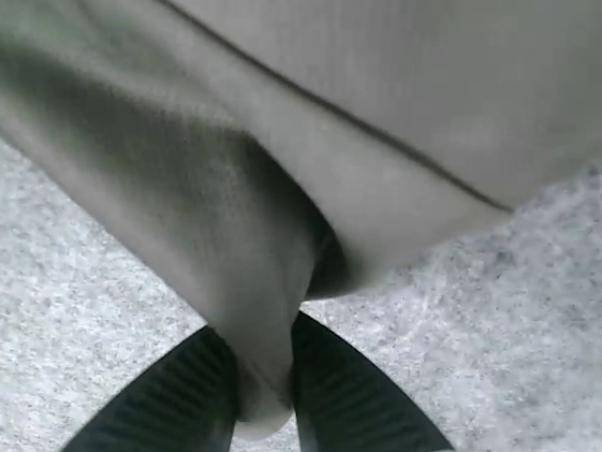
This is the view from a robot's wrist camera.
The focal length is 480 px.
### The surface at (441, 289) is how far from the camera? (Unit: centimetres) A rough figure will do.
About 14 centimetres

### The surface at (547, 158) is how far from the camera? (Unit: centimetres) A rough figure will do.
About 11 centimetres

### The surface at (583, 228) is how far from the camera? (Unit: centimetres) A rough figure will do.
About 12 centimetres

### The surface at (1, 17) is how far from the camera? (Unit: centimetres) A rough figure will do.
About 10 centimetres

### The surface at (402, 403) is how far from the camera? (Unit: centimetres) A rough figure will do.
About 9 centimetres

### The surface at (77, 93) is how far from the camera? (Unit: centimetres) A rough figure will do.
About 11 centimetres

